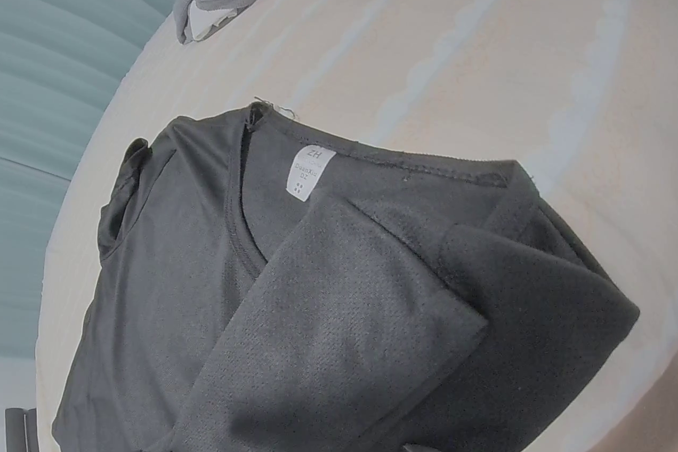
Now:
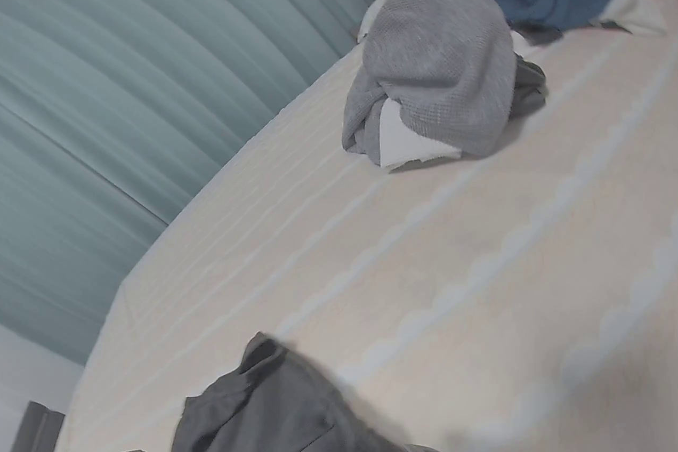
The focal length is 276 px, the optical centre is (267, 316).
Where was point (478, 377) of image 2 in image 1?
[231, 84]
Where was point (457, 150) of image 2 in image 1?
[231, 10]
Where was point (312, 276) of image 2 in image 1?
[165, 111]
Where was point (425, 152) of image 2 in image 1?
[215, 19]
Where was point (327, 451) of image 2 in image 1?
[174, 160]
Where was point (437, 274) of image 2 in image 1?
[217, 66]
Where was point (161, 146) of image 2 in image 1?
[47, 112]
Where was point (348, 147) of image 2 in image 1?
[183, 41]
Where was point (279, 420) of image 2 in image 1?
[153, 172]
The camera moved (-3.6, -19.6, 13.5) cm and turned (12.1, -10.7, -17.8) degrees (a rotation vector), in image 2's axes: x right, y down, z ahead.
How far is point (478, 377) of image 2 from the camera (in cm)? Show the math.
In image 1: (231, 84)
Lens distortion: too large to triangulate
Depth by eye ≈ 11.7 cm
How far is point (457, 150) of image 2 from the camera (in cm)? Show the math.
In image 1: (231, 10)
Lens distortion: too large to triangulate
Depth by eye ≈ 17.6 cm
